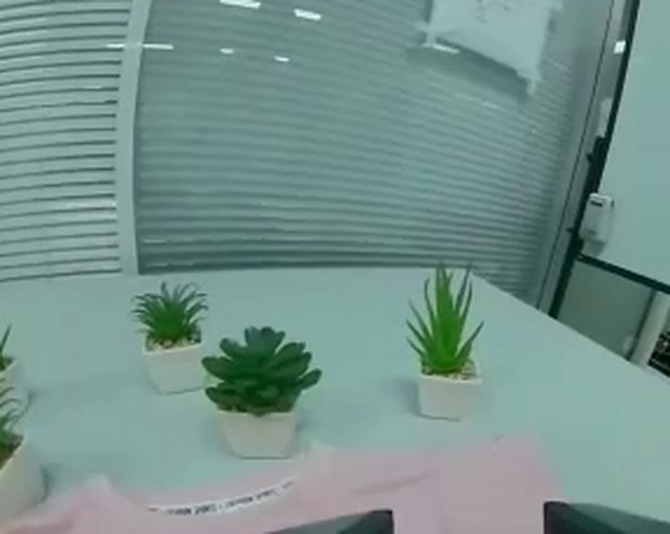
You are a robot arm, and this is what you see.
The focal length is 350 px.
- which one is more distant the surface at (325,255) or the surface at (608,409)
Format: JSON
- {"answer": "surface at (325,255)"}
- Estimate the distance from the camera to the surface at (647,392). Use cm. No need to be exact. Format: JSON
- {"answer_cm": 29}
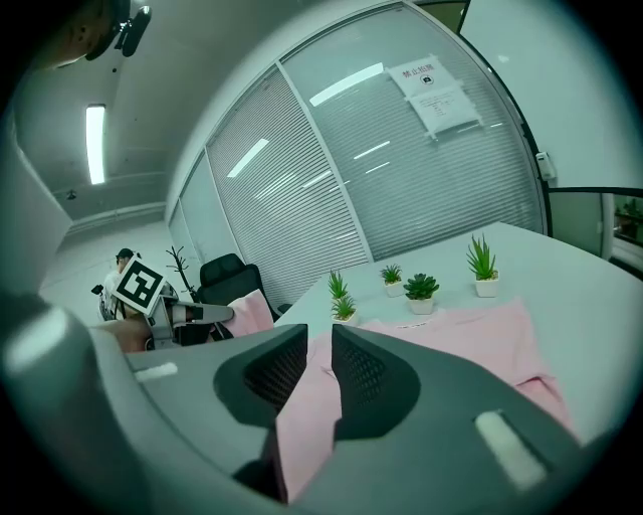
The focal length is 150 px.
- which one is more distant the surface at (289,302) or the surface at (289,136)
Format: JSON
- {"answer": "surface at (289,302)"}
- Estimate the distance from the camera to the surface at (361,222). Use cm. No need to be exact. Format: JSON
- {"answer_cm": 83}
